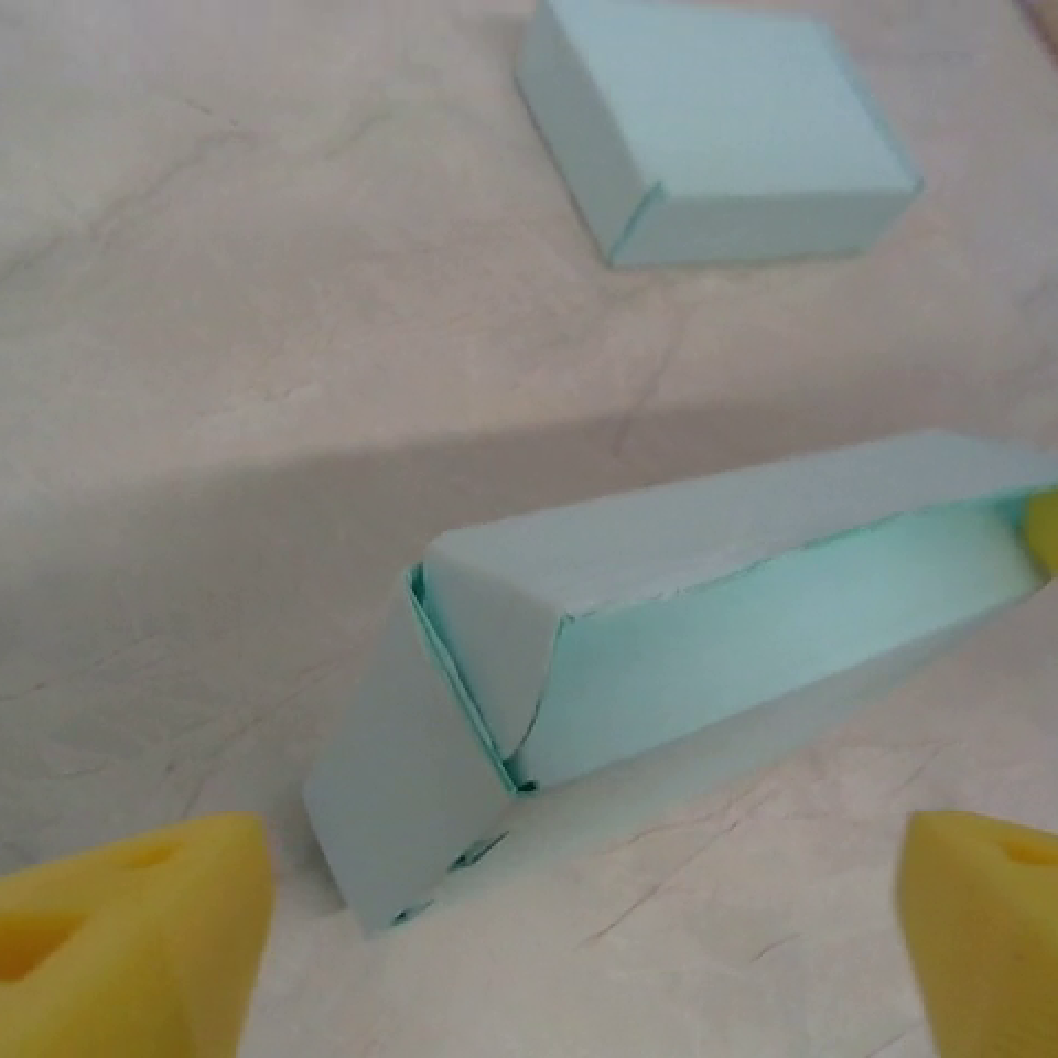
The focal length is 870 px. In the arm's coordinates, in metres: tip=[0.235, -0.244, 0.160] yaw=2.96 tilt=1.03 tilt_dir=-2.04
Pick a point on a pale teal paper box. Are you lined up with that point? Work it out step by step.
Pale teal paper box: pixel (713, 133)
Where the gripper would land if lowered vertically: (331, 943)
Gap right in the image ≈ 0.098 m
Gap up in the image ≈ 0.281 m
Image right, in the arm's axes = (cos(yaw), sin(yaw)) = (cos(2.96), sin(2.96)) = (-0.984, 0.181)
Image up, in the arm's axes = (-sin(yaw), cos(yaw)) = (-0.181, -0.984)
Move = gap right · image right + gap up · image up = 0.098 · (-0.984, 0.181) + 0.281 · (-0.181, -0.984) = (-0.147, -0.259) m
Target = tip + move = (0.235, -0.244) + (-0.147, -0.259) = (0.088, -0.503) m
Length of the move = √((-0.147)² + (-0.259)²) = 0.298 m
Lined up (within 0.02 m)? 0.298 ≥ 0.02, so no
